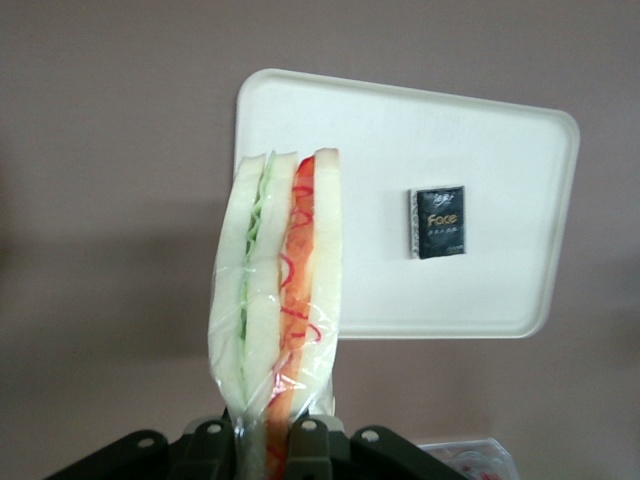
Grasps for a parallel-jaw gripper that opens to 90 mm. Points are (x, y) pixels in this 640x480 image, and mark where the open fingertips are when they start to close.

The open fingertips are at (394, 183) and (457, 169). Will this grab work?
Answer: No

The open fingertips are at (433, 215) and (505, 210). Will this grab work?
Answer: No

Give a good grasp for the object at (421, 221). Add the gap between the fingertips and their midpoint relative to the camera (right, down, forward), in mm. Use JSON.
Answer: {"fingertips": [[392, 225], [466, 216]], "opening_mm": 87, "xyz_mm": [116, -26, 418]}

